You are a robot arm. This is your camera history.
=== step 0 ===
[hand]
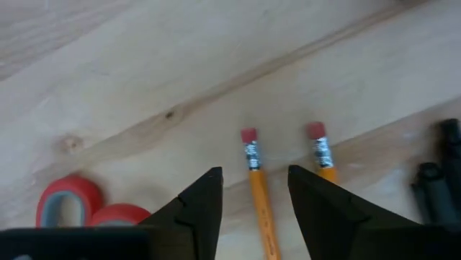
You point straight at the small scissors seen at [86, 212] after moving 3.4 inches left and 1.0 inches down.
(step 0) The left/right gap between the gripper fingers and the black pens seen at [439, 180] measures 3.3 inches right.
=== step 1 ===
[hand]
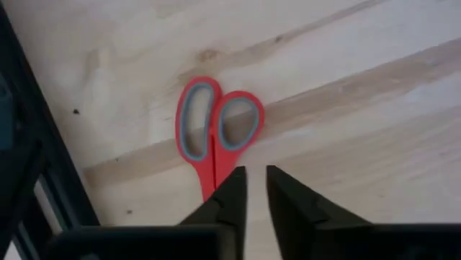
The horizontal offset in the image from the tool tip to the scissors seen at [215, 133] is 1.0 inches left.
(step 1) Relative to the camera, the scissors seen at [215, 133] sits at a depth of 7.7 inches.
